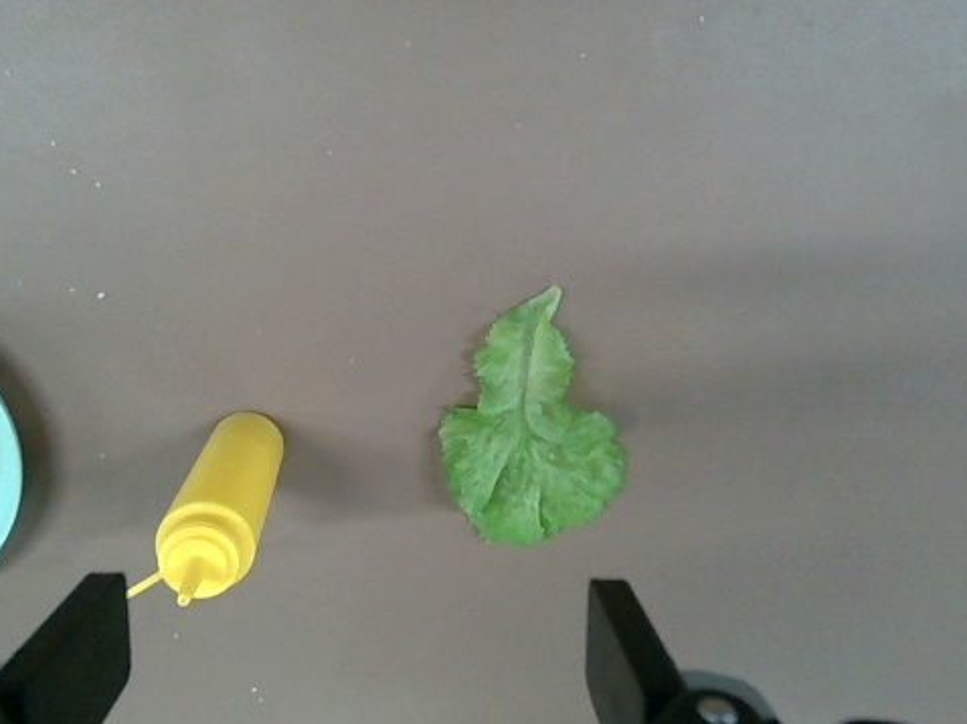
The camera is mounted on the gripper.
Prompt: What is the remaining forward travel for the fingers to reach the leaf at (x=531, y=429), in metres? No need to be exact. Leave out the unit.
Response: 0.33

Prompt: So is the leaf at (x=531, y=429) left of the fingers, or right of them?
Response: right

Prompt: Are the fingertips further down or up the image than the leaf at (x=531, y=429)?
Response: down

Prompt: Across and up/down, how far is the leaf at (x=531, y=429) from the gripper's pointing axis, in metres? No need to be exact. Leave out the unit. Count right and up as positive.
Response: [0.09, -0.05]

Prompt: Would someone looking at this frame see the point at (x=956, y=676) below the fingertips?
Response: yes

